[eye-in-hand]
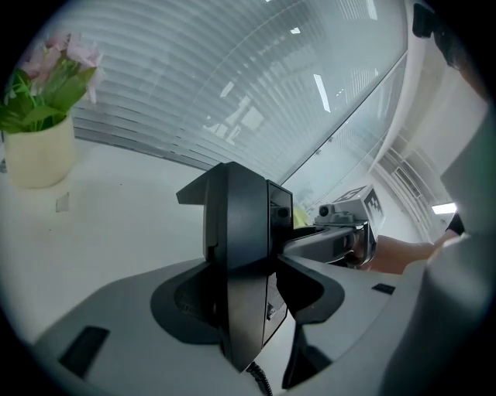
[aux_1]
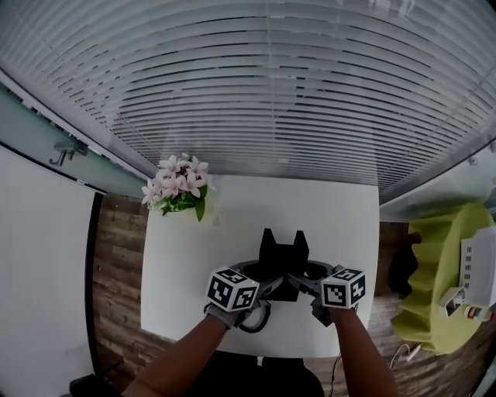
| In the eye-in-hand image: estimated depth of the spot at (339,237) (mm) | 96 |
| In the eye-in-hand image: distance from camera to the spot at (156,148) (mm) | 235 |
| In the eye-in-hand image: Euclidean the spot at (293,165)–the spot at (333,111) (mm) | 310 |
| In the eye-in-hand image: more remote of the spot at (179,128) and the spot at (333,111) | spot at (333,111) |
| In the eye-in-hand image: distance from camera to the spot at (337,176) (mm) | 1036 |
